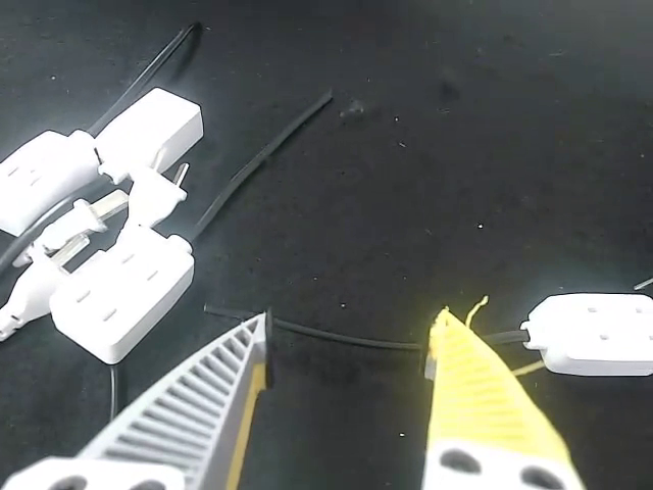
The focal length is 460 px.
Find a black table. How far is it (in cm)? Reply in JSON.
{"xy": [459, 123], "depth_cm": 27.2}
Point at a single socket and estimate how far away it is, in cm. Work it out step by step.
Pixel: (597, 331)
Edges: (586, 293), (586, 376)
Size in pixels = 376 - 293 = 83 px
Real size ≈ 3.4 cm
Depth = focal length * real size / size in pixels = 460 * 3.4 / 83 = 18.8 cm
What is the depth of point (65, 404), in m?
0.171
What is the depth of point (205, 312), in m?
0.195
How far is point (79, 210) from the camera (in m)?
0.195
